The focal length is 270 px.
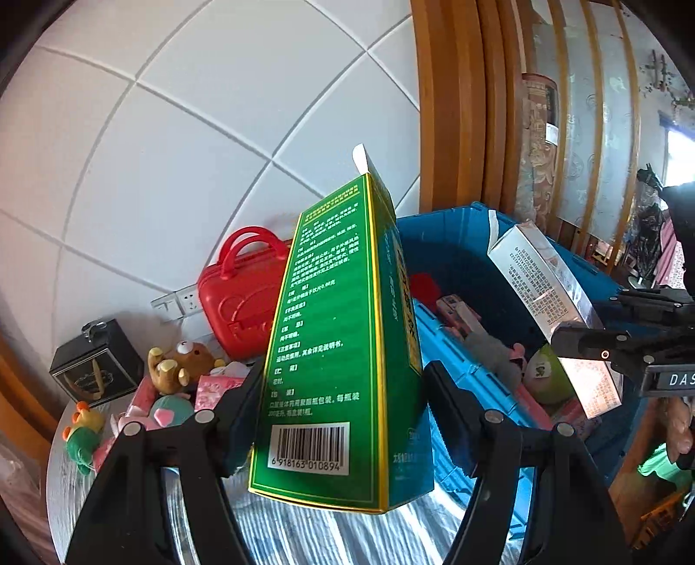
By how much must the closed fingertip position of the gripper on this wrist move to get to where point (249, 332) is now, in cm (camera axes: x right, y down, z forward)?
(-22.2, 5.4, 44.3)

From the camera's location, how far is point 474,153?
622 mm

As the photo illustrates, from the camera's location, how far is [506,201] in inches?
29.74

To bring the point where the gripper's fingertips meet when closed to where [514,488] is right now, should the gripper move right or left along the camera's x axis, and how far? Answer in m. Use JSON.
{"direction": "right", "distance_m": 0.044}

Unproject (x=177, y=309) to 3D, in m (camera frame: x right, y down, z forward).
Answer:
(-0.447, 0.043, 0.597)

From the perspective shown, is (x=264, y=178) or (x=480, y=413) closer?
(x=480, y=413)

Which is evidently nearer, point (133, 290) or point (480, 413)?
point (480, 413)

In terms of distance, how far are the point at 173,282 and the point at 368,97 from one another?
69.1 cm

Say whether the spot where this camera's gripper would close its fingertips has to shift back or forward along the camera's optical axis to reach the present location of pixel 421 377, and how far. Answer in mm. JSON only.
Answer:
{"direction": "back", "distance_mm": 22}

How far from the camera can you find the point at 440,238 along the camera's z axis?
0.604 metres

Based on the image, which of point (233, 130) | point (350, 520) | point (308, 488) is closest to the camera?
point (308, 488)

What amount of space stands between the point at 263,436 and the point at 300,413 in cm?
2.0

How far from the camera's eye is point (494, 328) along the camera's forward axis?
0.611m

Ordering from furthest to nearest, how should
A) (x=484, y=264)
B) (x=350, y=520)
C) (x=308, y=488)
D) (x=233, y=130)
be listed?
1. (x=484, y=264)
2. (x=233, y=130)
3. (x=350, y=520)
4. (x=308, y=488)

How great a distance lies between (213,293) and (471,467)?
21.57 inches

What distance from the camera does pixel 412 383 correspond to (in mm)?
97

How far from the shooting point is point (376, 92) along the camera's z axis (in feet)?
1.847

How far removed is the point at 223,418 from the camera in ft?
0.248

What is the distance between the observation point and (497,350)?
0.396 metres

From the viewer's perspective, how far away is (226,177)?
52.6cm

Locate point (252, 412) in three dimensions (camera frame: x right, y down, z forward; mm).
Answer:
(-36, 45, 89)

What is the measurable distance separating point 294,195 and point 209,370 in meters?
0.468

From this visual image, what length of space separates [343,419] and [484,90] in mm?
841

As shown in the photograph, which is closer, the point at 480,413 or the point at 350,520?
the point at 480,413

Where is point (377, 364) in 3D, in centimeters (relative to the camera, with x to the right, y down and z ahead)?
(1.0, 2.3, 8.4)

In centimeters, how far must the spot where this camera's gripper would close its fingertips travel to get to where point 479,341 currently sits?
38.2

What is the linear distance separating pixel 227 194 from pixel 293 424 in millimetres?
598
